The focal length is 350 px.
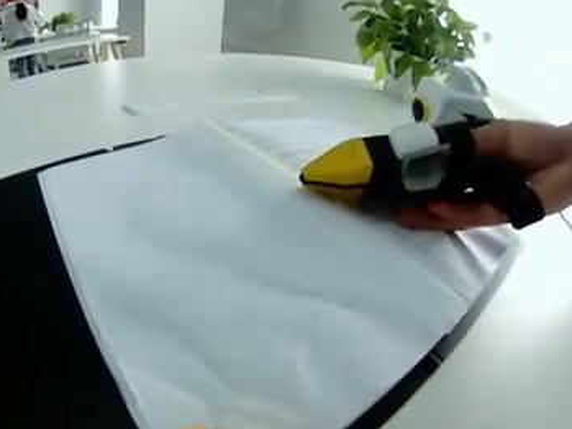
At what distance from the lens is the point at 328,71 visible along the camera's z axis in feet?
3.452

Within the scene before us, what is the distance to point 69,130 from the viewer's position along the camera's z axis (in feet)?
1.130

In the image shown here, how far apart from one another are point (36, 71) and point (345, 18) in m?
3.401

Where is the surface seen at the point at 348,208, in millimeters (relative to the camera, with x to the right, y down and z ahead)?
(47, -5, 257)

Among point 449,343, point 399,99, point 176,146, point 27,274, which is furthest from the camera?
point 399,99

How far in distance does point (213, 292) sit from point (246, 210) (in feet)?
0.258

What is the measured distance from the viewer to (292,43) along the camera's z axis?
2968mm

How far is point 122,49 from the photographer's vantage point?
8.501 ft

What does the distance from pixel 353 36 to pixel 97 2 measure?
5137 mm

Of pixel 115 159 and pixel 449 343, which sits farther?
pixel 115 159

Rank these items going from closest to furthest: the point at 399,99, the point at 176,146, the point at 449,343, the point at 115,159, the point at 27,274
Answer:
the point at 27,274
the point at 449,343
the point at 115,159
the point at 176,146
the point at 399,99

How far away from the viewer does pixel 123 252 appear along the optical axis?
182 mm

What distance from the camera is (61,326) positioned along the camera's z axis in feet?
0.433

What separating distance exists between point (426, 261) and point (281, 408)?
0.148 meters

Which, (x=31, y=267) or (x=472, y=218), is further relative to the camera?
(x=472, y=218)

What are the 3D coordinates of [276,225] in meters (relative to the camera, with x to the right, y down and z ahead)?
(-0.006, 0.007, 0.225)

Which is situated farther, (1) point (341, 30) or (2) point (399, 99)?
(1) point (341, 30)

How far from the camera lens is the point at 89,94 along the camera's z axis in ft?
1.621

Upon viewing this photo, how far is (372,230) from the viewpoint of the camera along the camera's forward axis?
24.0cm

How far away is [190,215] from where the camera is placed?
22.2cm

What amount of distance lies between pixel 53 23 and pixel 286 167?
527.3 centimetres

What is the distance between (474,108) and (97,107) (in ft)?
1.511

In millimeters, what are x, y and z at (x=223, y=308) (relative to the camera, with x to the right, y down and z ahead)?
(-30, 45, 161)
